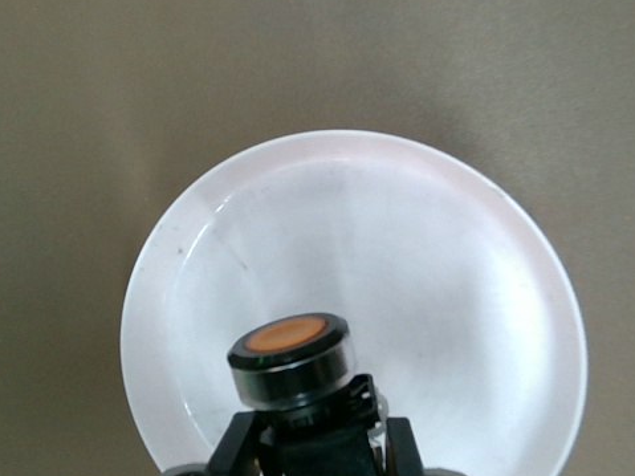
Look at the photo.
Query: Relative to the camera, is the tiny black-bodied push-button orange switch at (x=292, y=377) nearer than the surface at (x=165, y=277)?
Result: yes
